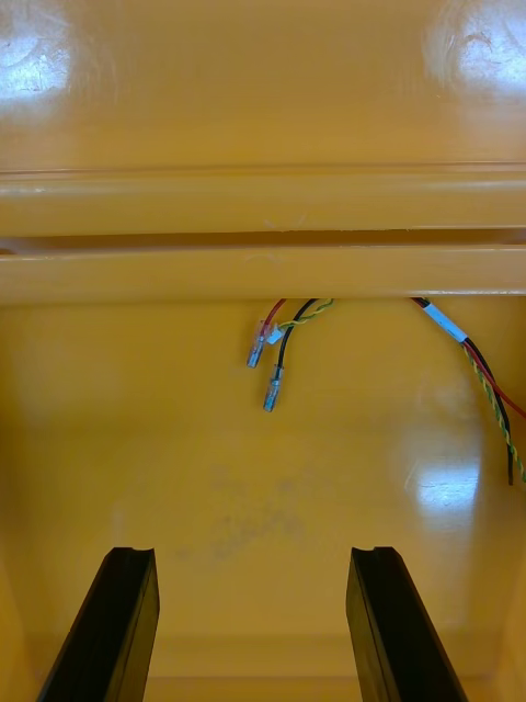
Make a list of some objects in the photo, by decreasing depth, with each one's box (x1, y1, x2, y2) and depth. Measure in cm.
- wire with clear connector: [263, 298, 318, 412]; 20.5 cm
- black and red wire bundle: [412, 297, 526, 485]; 20.1 cm
- wire with clear connector: [247, 298, 286, 369]; 19.7 cm

